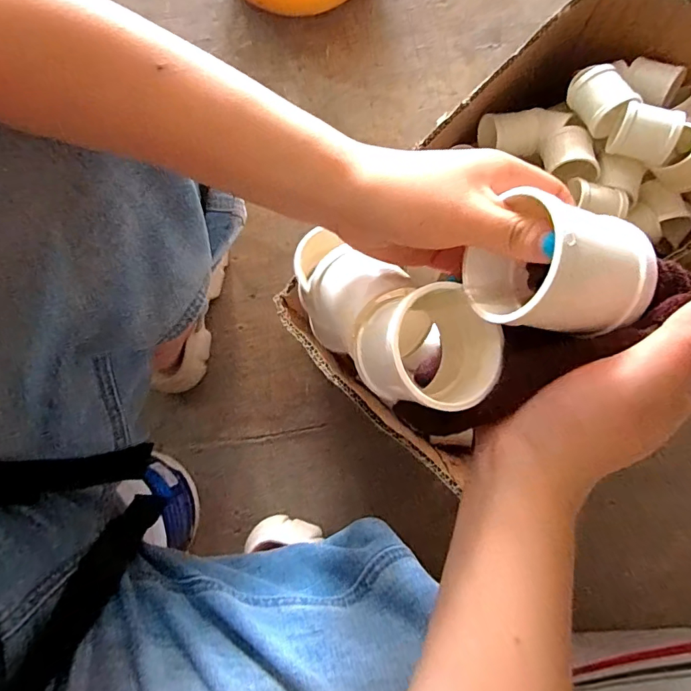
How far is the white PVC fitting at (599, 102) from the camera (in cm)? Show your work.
Edge pixels: (572, 78), (617, 128)
True size: about 7.5 cm
Size in pixels = sqrt((617 - 572)^2 + (128 - 78)^2) = 67 px
Focal length: about 460 px
Depth = focal length * true size / size in pixels = 460 * 7.5 / 67 = 51.5 cm
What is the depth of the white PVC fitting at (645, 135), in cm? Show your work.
Edge pixels: (608, 136), (670, 159)
True size: about 7.1 cm
Size in pixels = sqrt((670 - 608)^2 + (159 - 136)^2) = 66 px
Depth = focal length * true size / size in pixels = 460 * 7.1 / 66 = 49.5 cm
